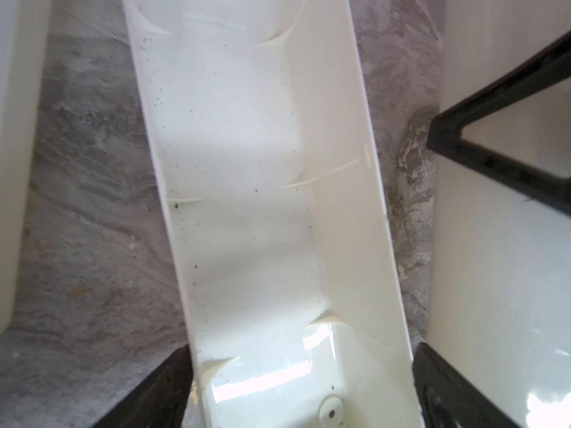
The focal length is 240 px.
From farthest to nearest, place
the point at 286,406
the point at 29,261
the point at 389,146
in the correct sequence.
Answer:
1. the point at 389,146
2. the point at 286,406
3. the point at 29,261

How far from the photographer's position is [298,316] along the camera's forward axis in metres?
0.150

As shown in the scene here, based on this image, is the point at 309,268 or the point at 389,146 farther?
the point at 389,146

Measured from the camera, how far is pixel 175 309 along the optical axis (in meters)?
0.127

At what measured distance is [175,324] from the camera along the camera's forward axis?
126 millimetres

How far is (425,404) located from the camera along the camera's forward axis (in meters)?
0.081

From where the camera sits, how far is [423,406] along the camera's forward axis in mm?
82

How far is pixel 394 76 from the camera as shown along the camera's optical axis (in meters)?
0.198

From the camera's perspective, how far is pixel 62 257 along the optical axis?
0.371 ft

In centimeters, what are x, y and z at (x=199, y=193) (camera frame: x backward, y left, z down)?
(-13.5, 4.6, -1.0)

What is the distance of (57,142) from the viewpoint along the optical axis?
0.380 ft

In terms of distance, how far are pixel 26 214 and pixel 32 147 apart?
2.8 centimetres

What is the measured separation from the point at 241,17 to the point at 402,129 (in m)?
0.141

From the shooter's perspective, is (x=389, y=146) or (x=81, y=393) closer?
(x=81, y=393)

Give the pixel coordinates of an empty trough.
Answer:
(355,186)

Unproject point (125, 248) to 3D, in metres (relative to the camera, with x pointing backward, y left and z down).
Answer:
(-0.122, 0.077, 0.016)

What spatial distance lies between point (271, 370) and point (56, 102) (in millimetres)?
165

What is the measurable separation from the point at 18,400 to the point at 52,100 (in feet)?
0.394
